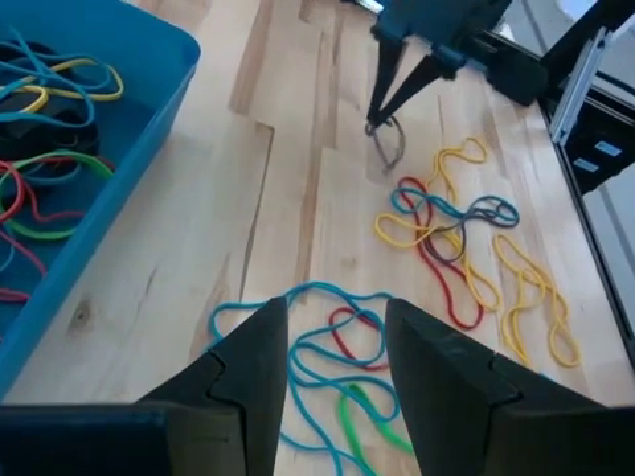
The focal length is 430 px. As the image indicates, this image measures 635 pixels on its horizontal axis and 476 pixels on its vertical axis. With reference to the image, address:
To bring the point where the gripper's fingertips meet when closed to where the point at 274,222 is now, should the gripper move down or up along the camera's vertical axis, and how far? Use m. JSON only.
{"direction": "up", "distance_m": 0.031}

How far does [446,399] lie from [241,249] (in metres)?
0.227

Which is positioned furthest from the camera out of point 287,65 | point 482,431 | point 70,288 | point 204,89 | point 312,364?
point 287,65

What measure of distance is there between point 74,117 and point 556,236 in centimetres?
45.0

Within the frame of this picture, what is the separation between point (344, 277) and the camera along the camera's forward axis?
31.1cm

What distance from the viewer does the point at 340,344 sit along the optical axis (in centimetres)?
27.8

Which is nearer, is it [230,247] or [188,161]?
[230,247]

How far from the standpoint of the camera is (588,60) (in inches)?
22.14

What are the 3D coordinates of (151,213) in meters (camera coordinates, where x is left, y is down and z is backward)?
(0.108, -0.016, -0.273)

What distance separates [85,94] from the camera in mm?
269

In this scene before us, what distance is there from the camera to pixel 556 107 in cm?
59.9

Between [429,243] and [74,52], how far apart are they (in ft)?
1.003

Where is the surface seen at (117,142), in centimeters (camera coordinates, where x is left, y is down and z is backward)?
(13.7, -6.5, -28.6)

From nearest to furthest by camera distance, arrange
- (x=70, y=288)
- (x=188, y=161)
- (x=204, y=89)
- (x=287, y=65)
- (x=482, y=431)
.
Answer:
(x=482, y=431), (x=70, y=288), (x=188, y=161), (x=204, y=89), (x=287, y=65)

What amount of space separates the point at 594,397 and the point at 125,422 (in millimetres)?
415

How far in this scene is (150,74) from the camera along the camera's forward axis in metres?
0.297

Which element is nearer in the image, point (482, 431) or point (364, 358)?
point (482, 431)

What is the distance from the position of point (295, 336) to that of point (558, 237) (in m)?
0.330

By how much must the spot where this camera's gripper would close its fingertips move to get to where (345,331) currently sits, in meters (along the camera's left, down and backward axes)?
(-0.013, 0.042, -0.178)

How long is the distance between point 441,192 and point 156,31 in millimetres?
277

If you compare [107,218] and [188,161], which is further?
[188,161]

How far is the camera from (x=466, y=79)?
56.0cm

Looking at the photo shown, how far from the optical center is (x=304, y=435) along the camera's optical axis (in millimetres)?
240

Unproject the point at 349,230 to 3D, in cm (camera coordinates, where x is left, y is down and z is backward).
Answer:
(-2.5, -0.6, -33.7)

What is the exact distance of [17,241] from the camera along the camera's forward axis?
222 mm

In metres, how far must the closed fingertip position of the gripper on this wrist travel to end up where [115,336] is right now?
0.166

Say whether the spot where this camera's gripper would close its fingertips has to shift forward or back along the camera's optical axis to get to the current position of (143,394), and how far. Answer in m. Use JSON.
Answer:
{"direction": "forward", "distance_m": 0.107}
